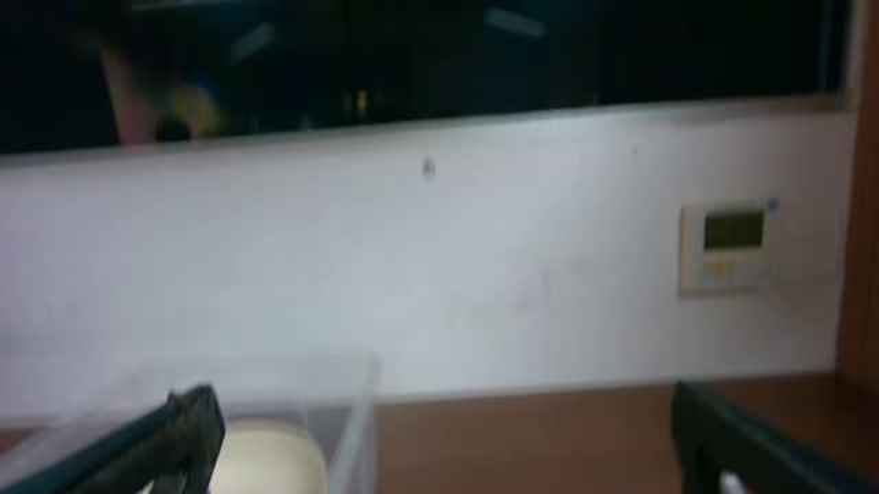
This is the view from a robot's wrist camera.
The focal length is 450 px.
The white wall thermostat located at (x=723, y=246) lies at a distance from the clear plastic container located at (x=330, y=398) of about 21 inches.
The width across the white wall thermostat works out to 5 inches.
